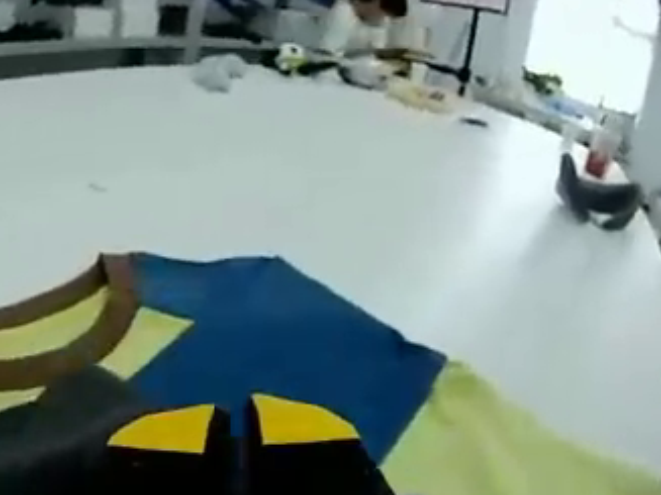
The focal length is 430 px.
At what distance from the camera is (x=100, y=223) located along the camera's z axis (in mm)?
299

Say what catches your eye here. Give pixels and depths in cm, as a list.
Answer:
- brown collar (23,332): 18.2 cm

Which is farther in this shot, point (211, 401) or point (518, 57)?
point (518, 57)

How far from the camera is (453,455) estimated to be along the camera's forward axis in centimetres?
20.0

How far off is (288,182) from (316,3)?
13.419 feet

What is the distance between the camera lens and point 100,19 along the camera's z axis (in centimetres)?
173.1

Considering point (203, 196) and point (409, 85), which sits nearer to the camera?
point (203, 196)

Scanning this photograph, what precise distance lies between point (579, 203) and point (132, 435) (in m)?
0.69

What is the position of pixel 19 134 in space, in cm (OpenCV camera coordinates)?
(-37.2, -13.5, 40.6)

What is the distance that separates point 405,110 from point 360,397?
92.8 centimetres

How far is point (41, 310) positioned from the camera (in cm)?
19.9

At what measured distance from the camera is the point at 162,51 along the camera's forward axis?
2.44 meters

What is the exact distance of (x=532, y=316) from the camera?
335 millimetres

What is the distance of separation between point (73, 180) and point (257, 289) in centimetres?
22.2

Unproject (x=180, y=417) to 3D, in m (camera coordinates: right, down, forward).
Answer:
(-0.034, 0.042, 0.093)

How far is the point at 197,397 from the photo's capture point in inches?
7.43

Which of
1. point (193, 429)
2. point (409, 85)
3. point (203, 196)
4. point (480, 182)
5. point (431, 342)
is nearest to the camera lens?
point (193, 429)

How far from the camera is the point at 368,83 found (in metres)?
1.20
